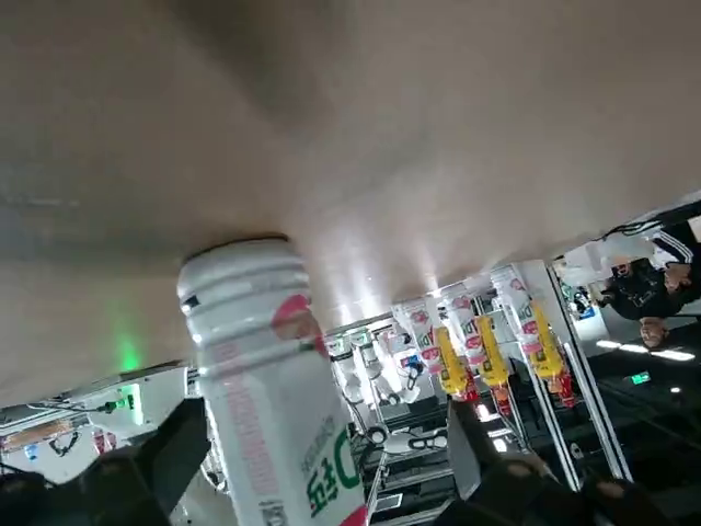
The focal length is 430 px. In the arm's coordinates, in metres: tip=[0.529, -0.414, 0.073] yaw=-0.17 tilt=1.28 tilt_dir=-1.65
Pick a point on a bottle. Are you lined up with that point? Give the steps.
Bottle: pixel (278, 419)
Where the gripper would land, going straight down: (270, 208)
Error right in the picture ≈ -0.026 m
Error up in the picture ≈ -0.029 m
Picture right, in the arm's axes = (cos(yaw), sin(yaw)) = (cos(-0.17), sin(-0.17)) = (0.986, -0.169)
Picture up, in the arm's axes = (-sin(yaw), cos(yaw)) = (0.169, 0.986)
Move = error right * picture right + error up * picture up = -0.026 * (0.986, -0.169) + (-0.029) * (0.169, 0.986) = (-0.031, -0.024) m
New position = tip + move = (0.529, -0.414) + (-0.031, -0.024) = (0.498, -0.438) m
Length of the move = sqrt((-0.031)^2 + (-0.024)^2) = 0.039 m
Lined up (within 0.02 m)? 0.039 >= 0.02, so no
